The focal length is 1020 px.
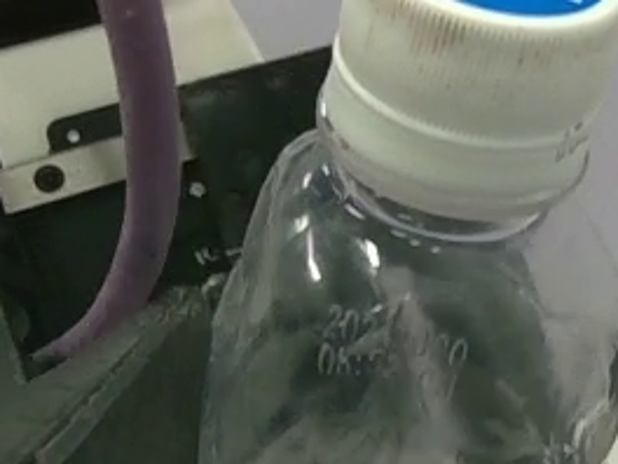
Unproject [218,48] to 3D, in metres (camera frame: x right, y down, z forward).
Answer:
(-0.019, -0.040, 0.222)

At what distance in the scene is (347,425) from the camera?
13.2 centimetres

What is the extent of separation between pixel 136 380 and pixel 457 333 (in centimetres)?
4.0

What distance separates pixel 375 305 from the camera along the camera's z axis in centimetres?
12.7

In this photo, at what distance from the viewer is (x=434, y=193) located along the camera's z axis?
0.12 metres

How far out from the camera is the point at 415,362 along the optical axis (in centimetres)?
12.8

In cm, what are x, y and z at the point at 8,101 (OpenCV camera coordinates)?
(-5.8, -2.5, 20.5)

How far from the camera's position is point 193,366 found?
5.22 inches

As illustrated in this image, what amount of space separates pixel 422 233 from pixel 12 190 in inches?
4.15

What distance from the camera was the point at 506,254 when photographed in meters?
0.12

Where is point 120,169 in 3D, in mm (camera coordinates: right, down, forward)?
(-38, -13, 216)

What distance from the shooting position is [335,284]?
12.8cm

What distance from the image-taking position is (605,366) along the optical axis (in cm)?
13.2

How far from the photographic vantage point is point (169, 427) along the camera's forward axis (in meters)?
0.12
